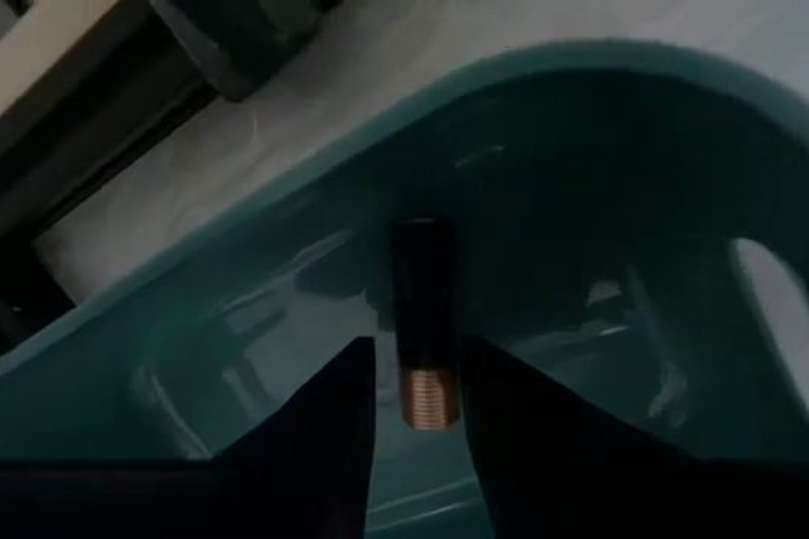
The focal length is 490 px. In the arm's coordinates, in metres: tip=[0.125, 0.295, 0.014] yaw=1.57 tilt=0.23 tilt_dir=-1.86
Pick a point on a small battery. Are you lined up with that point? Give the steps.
Small battery: pixel (423, 234)
Spot straight below the gripper: (413, 358)
Offset right in the picture ≈ 0.001 m
Offset up in the picture ≈ 0.028 m
Picture right, in the arm's axes = (cos(yaw), sin(yaw)) = (cos(1.57), sin(1.57)) = (0.001, 1.000)
Picture up, in the arm's axes = (-sin(yaw), cos(yaw)) = (-1.000, 0.001)
Move = offset right * picture right + offset up * picture up = 0.001 * (0.001, 1.000) + 0.028 * (-1.000, 0.001) = (-0.028, 0.001) m
Goal = tip + move = (0.125, 0.295) + (-0.028, 0.001) = (0.097, 0.296) m
Distance to move = sqrt((-0.028)^2 + 0.001^2) = 0.028 m
Lined up (within 0.02 m)? 0.028 >= 0.02, so no
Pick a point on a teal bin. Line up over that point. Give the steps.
Teal bin: pixel (610, 157)
Spot straight below the gripper: (413, 358)
Offset right in the picture ≈ 0.035 m
Offset up in the picture ≈ 0.044 m
Picture right, in the arm's axes = (cos(yaw), sin(yaw)) = (cos(1.57), sin(1.57)) = (0.001, 1.000)
Picture up, in the arm's axes = (-sin(yaw), cos(yaw)) = (-1.000, 0.001)
Move = offset right * picture right + offset up * picture up = 0.035 * (0.001, 1.000) + 0.044 * (-1.000, 0.001) = (-0.044, 0.035) m
Goal = tip + move = (0.125, 0.295) + (-0.044, 0.035) = (0.081, 0.330) m
Distance to move = sqrt((-0.044)^2 + 0.035^2) = 0.056 m
Lined up before the move (within 0.02 m)? 0.056 >= 0.02, so no
